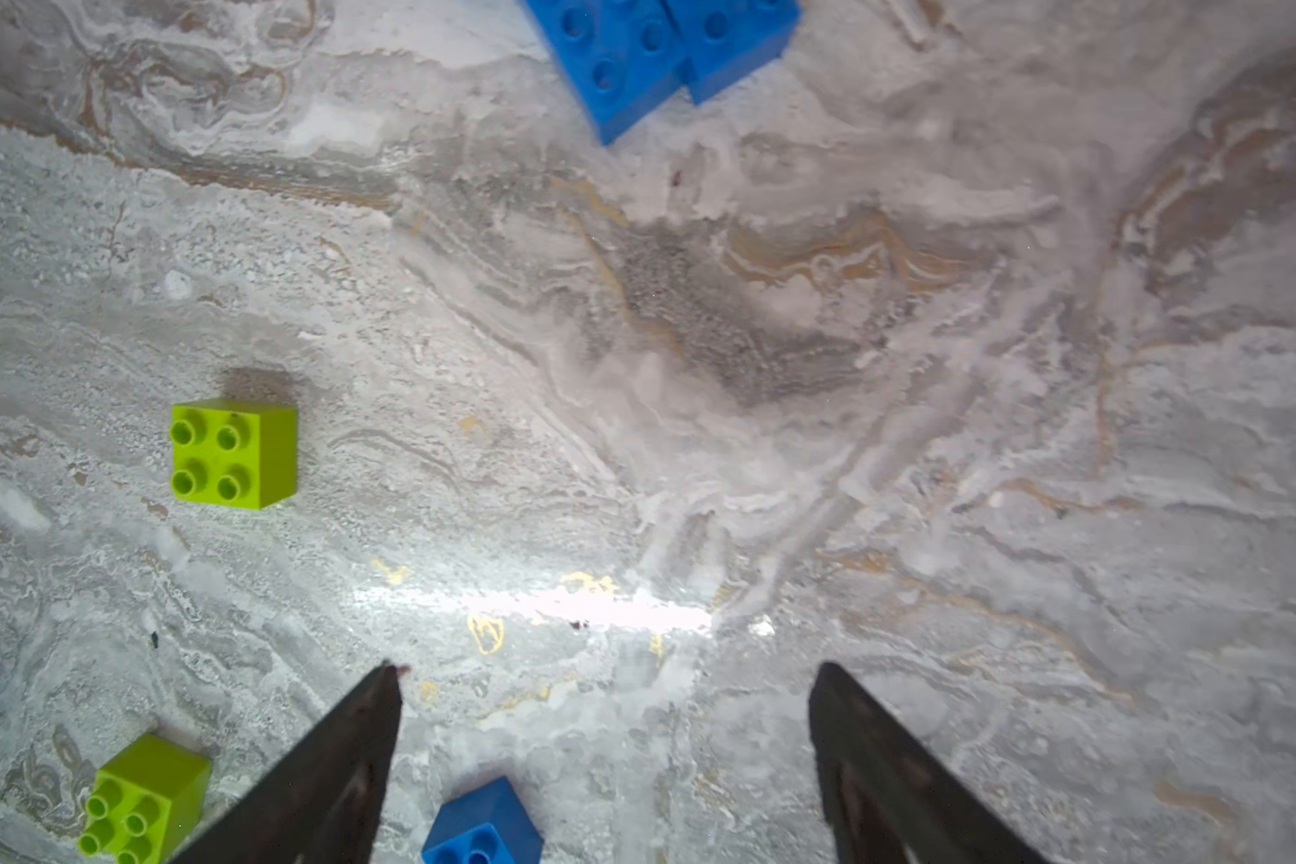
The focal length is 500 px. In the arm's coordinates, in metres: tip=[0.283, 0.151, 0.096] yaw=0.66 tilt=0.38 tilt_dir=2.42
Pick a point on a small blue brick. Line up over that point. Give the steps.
Small blue brick: at (482, 828)
Spot straight below the gripper: (619, 535)
Gap right in the picture: about -0.048 m
Gap up in the picture: about -0.098 m
Picture right, in the arm's axes = (cos(yaw), sin(yaw)) = (cos(0.66), sin(0.66)) = (0.790, 0.613)
Picture up, in the arm's axes = (-sin(yaw), cos(yaw)) = (-0.613, 0.790)
Move = gap right * picture right + gap up * picture up = -0.048 * (0.790, 0.613) + (-0.098) * (-0.613, 0.790) = (0.022, -0.107) m
Goal = tip + move = (0.283, 0.151) + (0.022, -0.107) = (0.305, 0.044) m
Length of the move = sqrt(0.022^2 + (-0.107)^2) = 0.109 m
Already lined up (within 0.02 m)? 0.109 >= 0.02, so no
